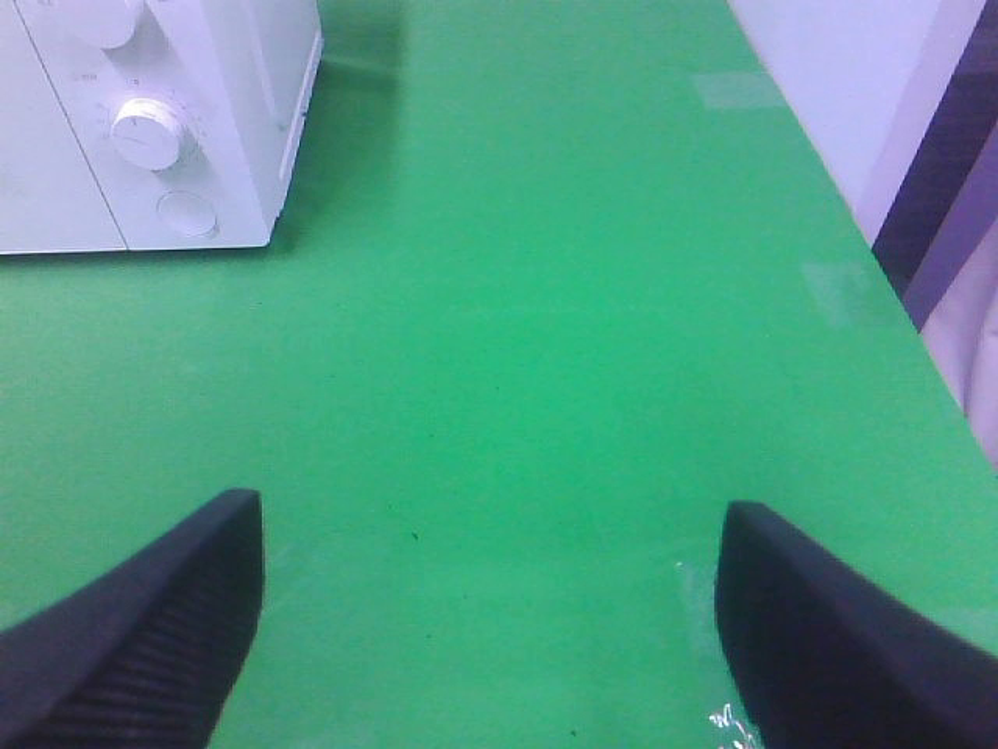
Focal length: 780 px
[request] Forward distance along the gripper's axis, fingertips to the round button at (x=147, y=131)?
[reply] 13.6 in
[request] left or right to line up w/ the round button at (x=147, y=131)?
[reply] Left
